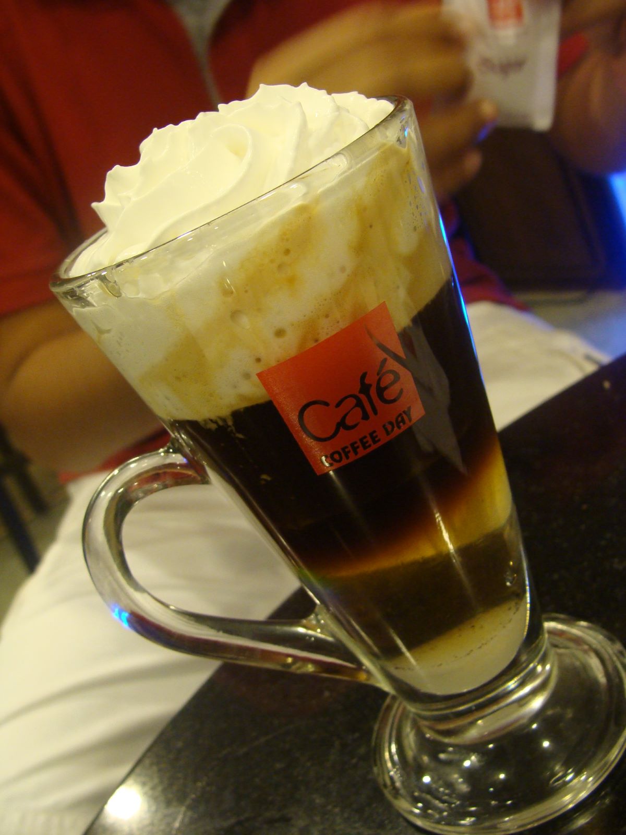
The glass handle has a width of 1.5 inches.
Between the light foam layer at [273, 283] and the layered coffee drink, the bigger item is the layered coffee drink.
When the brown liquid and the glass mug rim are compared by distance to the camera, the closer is the glass mug rim.
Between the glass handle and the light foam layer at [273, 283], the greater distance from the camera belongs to the glass handle.
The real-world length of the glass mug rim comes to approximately 2.9 inches.
